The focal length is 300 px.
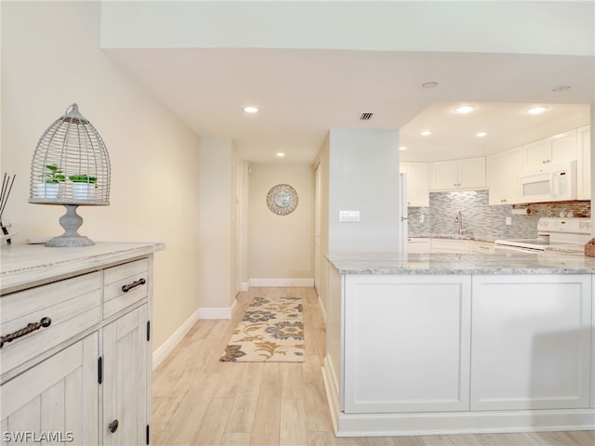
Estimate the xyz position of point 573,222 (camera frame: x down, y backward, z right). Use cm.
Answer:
(-1, -352, 319)

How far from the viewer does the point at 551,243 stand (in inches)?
148

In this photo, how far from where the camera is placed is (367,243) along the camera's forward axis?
3.47 meters

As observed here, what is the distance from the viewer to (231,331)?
333 cm

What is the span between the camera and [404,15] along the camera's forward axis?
179cm

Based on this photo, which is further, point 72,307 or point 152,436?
point 152,436

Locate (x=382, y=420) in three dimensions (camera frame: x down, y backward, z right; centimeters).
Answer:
(112, -173, 48)

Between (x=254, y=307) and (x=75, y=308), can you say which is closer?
(x=75, y=308)

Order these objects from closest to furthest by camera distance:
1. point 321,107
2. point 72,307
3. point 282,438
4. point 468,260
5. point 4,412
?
point 4,412, point 72,307, point 282,438, point 468,260, point 321,107

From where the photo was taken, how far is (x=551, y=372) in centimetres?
177

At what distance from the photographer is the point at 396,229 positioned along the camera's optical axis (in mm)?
3477

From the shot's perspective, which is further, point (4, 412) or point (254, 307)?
point (254, 307)

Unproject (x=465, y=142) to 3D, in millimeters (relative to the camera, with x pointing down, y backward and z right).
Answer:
(-1145, -4328, 2389)

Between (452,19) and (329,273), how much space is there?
1.81 m

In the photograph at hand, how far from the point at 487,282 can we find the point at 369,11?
1.72 meters

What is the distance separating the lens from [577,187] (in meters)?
3.28

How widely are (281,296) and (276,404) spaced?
2821 mm

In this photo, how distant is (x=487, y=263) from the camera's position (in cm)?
191

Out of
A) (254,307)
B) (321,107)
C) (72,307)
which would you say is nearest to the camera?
(72,307)

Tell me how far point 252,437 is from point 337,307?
2.84 feet

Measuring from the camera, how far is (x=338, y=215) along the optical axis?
136 inches

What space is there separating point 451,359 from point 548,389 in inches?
24.3

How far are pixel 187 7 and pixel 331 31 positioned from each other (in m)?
0.84
